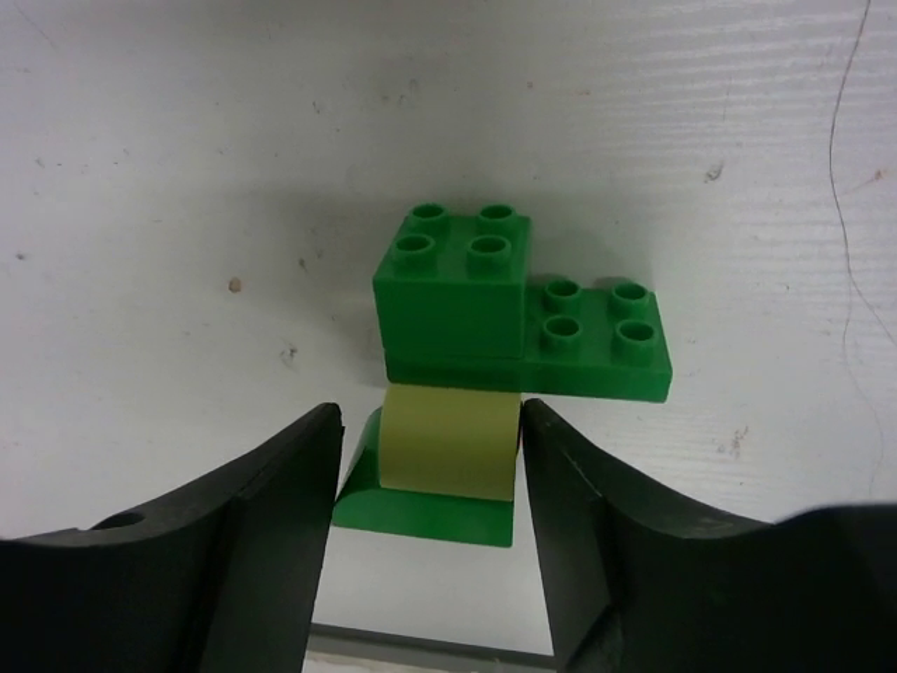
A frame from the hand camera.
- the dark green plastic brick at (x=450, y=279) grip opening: 3.1 cm
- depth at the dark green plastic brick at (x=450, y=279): 11.1 cm
